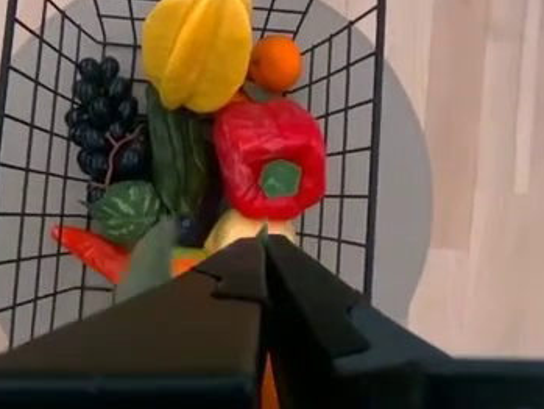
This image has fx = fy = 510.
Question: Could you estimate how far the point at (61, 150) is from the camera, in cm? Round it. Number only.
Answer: 38

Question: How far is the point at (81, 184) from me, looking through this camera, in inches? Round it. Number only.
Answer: 15

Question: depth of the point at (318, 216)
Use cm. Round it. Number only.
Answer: 41

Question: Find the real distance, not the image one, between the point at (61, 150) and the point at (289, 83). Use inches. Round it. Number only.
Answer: 7

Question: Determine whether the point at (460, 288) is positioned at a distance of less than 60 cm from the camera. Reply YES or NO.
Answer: YES

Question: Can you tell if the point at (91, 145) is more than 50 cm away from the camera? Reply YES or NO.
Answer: NO

